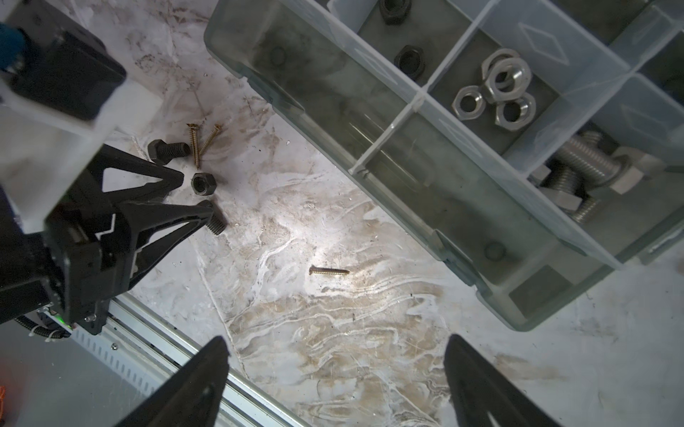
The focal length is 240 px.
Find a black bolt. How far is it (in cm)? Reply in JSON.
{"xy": [162, 152], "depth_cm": 24.2}
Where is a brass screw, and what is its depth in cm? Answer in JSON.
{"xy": [319, 270], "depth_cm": 23.8}
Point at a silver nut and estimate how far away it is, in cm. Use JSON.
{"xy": [469, 92], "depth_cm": 17.3}
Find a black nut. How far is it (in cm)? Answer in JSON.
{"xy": [203, 183], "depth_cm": 24.8}
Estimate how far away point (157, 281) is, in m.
0.30
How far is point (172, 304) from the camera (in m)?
0.30
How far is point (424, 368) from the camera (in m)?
0.23
